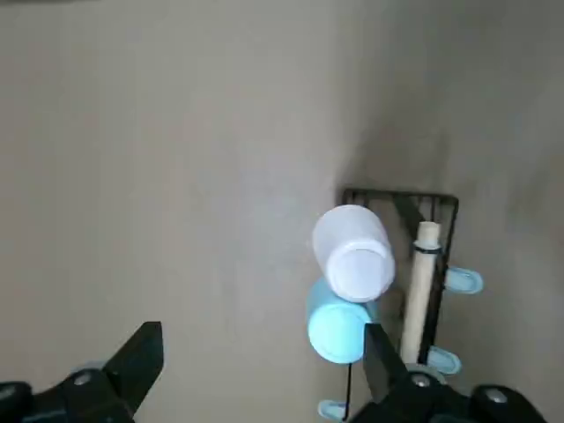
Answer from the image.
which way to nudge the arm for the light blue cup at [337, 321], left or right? right
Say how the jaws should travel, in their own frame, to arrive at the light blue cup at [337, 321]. 0.053 m to the right, 0.056 m down, 0.131 m forward
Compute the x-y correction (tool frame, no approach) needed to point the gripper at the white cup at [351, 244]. 0.059 m to the right, 0.015 m up
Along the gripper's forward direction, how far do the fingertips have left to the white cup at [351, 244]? roughly 0.113 m
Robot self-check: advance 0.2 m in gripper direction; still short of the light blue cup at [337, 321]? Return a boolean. false
